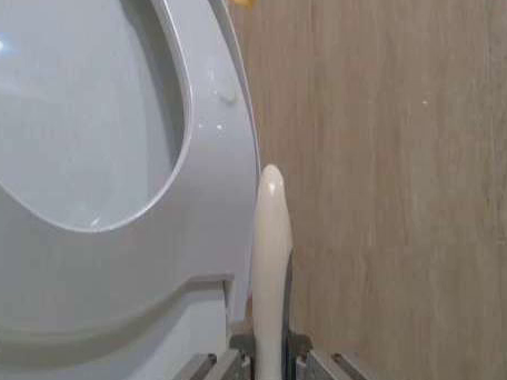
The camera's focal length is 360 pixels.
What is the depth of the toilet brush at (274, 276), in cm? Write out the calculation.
Actual span ≈ 1.9 cm
Edges: (252, 275), (288, 277)
Span in pixels = √((288 − 252)² + (277 − 275)²) = 36 px
Distance = focal length × actual span / span in pixels = 360 × 1.9 / 36 = 19.0 cm
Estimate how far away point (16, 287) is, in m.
0.262
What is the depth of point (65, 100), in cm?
36.8
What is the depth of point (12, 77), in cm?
34.0
